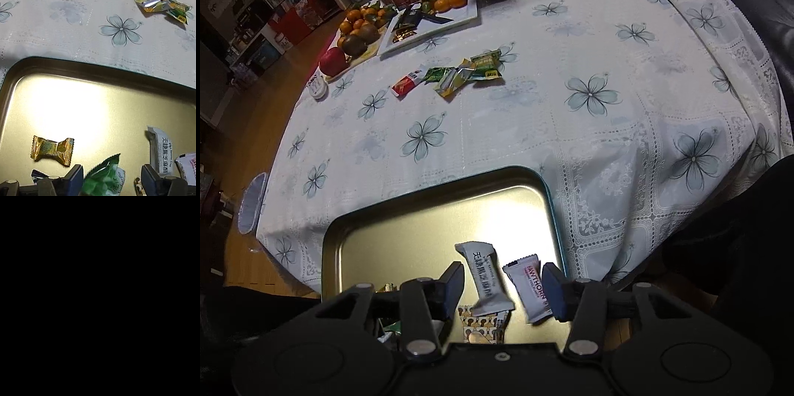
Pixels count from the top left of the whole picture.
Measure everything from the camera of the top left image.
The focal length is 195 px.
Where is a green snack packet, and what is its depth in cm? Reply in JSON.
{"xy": [105, 186], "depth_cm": 22.0}
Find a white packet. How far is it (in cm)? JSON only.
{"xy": [161, 151], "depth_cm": 24.3}
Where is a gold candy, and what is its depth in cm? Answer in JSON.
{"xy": [52, 150], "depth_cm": 22.5}
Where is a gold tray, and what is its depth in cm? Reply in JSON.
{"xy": [65, 99], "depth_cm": 25.9}
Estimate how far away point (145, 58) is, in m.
0.312
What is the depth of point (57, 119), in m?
0.250
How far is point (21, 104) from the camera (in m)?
0.244
